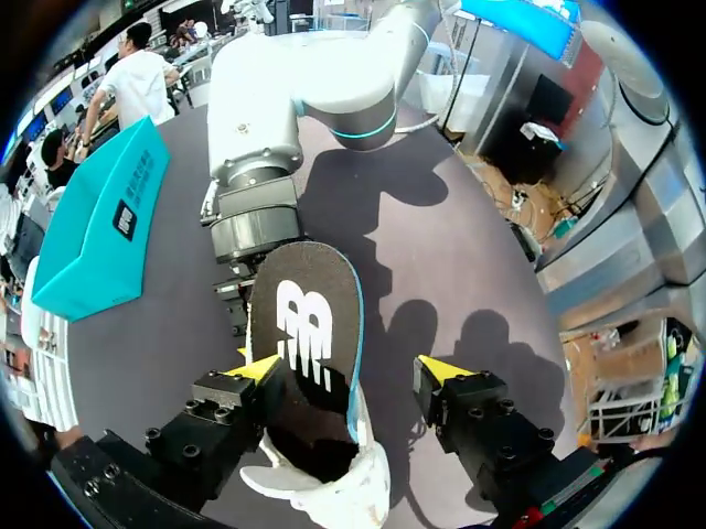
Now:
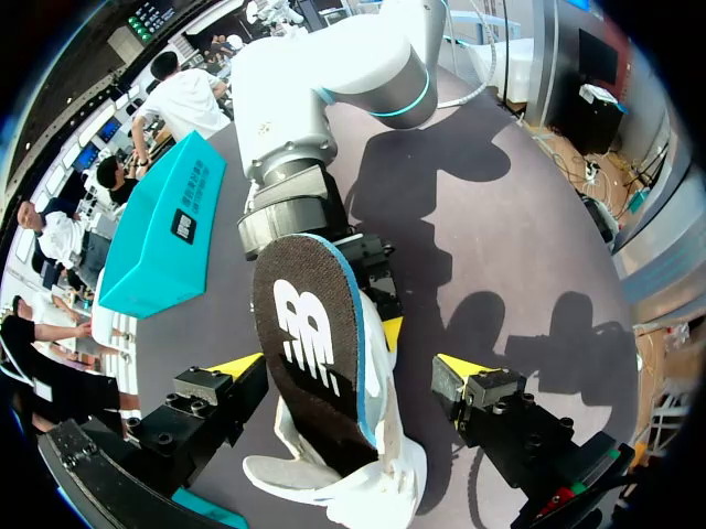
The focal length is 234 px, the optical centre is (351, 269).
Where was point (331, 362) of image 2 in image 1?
[328, 357]
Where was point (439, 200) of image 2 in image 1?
[381, 219]
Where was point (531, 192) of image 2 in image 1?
[465, 218]
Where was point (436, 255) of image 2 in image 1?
[377, 269]
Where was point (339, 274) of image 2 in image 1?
[348, 278]
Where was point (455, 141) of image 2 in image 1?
[399, 166]
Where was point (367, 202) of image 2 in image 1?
[313, 215]
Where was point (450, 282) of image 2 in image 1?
[390, 294]
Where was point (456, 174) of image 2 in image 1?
[398, 197]
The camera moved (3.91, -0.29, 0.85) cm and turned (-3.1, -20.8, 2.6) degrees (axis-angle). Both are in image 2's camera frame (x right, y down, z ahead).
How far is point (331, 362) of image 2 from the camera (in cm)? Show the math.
Match in image 1: (328, 357)
Lens distortion: small
Corrected for the turn = (328, 357) rotated by (3.1, 20.8, -2.6) degrees = (418, 344)
Parallax in x = 418 − 331 = 87 px
Pixels from centre = 418 − 351 = 67 px
Depth = (focal length × move right − pixels from centre × move ahead) ÷ parallax = (234 × 3.91 − 67 × 0.85) ÷ 87 = (914.94 − 56.95) ÷ 87 = 857.99 ÷ 87 = 9.9 cm
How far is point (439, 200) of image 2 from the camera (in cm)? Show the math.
Match in image 1: (381, 219)
Lens distortion: too large to triangulate
Estimated depth ≈ 28.7 cm
